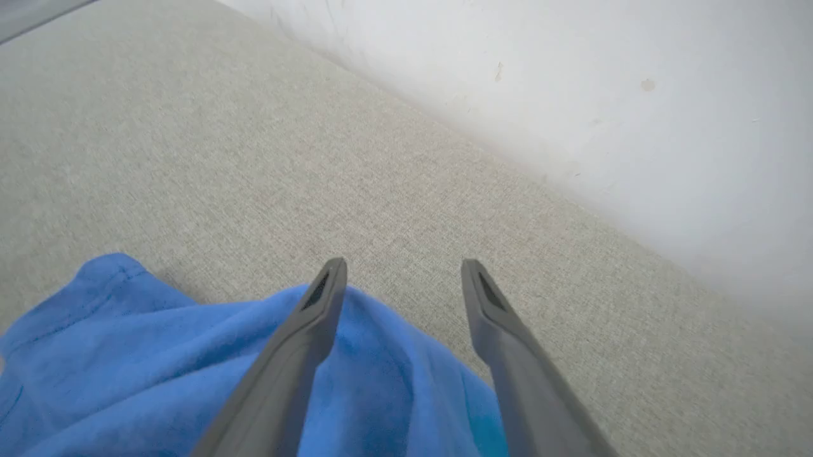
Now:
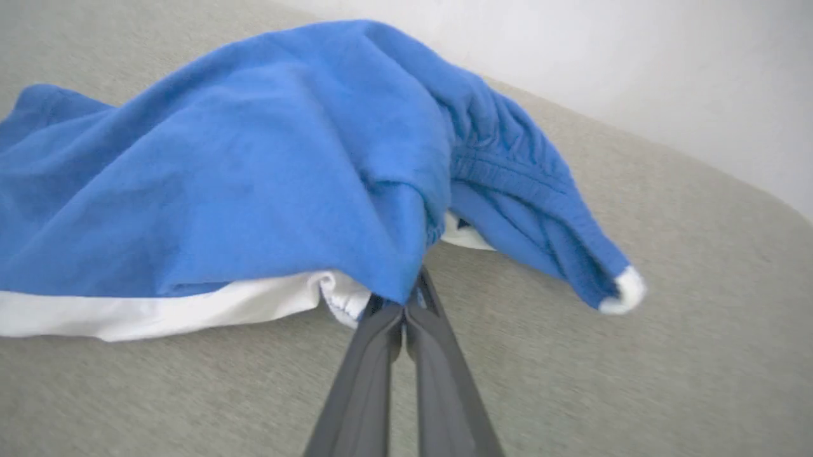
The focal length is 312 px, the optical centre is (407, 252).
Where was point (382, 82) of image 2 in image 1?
out of view
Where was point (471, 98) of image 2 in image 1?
out of view
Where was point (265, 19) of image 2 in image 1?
[371, 102]
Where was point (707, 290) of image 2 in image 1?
out of view
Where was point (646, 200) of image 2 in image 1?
out of view
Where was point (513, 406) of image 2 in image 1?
out of view
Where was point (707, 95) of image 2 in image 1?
out of view
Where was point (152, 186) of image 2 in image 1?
out of view
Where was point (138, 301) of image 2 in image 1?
out of view
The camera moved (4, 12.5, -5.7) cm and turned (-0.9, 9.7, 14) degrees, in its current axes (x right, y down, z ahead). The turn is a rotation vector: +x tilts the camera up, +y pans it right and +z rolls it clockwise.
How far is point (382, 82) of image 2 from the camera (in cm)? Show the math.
Match in image 1: out of view, so can't triangulate
Estimated depth ≈ 12.2 cm
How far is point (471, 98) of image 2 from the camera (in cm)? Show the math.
Match in image 1: out of view, so can't triangulate
Estimated depth ≈ 12.7 cm
